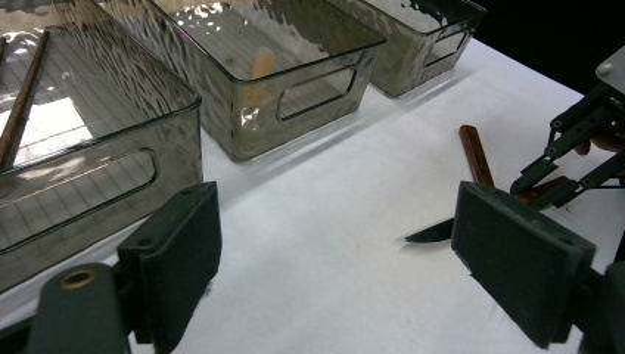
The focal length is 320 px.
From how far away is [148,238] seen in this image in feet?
0.217

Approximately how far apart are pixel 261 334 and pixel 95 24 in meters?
0.256

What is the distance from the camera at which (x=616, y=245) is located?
0.907 ft

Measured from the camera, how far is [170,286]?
2.62 inches

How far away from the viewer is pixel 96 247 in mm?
191

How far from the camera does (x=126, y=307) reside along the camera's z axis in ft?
0.204

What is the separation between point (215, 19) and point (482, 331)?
0.420 m

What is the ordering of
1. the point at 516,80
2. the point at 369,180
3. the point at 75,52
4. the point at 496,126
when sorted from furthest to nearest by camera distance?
the point at 516,80, the point at 496,126, the point at 75,52, the point at 369,180

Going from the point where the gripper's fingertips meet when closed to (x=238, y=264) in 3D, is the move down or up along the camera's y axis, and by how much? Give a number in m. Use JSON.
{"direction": "down", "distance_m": 0.048}

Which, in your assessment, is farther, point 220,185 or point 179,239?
point 220,185

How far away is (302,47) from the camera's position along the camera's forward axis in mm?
357

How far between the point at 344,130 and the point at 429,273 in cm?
14.9

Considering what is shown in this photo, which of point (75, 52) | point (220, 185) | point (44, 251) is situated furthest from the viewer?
point (75, 52)

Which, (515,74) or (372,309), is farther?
(515,74)

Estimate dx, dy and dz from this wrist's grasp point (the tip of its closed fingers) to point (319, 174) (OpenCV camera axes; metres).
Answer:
(-0.004, -0.010, 0.151)

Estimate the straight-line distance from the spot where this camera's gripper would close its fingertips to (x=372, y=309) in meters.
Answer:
0.118

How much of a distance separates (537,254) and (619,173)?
24.4cm

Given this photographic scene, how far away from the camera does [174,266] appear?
0.068 meters

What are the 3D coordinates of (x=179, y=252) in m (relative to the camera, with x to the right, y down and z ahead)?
(-0.029, 0.017, 0.070)

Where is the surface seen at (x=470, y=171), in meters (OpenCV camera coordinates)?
(0.150, -0.005, 0.302)

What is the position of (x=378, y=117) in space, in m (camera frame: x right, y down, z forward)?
(0.068, -0.062, 0.331)

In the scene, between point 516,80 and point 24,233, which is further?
point 516,80

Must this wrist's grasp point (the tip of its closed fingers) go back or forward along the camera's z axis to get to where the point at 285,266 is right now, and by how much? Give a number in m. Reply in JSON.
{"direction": "forward", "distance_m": 0.094}

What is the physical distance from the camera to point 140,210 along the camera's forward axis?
19.9 cm

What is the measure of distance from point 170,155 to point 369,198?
0.150 m

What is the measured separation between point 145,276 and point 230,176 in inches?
7.38

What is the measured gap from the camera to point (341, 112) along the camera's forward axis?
30.8 cm
